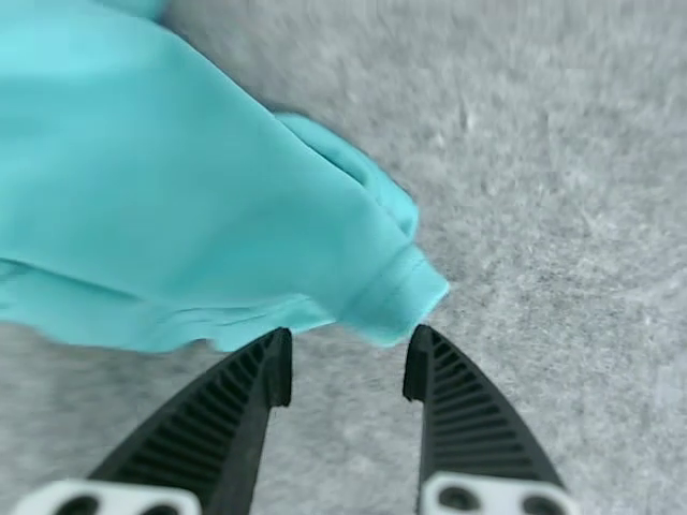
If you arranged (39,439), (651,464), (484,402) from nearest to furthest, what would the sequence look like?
1. (484,402)
2. (651,464)
3. (39,439)

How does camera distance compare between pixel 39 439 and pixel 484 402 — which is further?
pixel 39 439

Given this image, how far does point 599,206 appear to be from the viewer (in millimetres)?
186

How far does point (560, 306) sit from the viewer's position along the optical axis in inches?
7.26

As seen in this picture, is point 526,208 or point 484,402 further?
point 526,208

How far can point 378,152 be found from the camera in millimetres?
197

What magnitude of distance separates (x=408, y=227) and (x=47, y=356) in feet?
0.52

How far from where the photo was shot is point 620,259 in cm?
18.4

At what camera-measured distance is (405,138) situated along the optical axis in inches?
7.72

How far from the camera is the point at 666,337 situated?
0.18 metres

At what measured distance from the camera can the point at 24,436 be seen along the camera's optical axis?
0.20 metres

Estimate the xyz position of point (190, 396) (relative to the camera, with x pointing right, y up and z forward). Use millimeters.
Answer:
(-29, -29, 98)

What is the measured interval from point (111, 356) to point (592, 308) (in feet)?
0.63

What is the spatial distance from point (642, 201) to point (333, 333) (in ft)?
0.42

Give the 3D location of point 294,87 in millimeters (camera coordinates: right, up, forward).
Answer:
(-18, 69, 203)

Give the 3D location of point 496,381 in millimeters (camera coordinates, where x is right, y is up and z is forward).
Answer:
(60, -49, 184)

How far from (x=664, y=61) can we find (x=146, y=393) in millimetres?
244

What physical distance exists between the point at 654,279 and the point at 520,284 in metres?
0.05

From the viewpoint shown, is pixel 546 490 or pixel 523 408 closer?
pixel 546 490

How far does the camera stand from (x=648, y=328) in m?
0.18

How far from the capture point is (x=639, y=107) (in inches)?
7.42

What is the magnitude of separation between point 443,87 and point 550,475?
0.514ft

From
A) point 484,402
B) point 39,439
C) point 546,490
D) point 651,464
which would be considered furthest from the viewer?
point 39,439
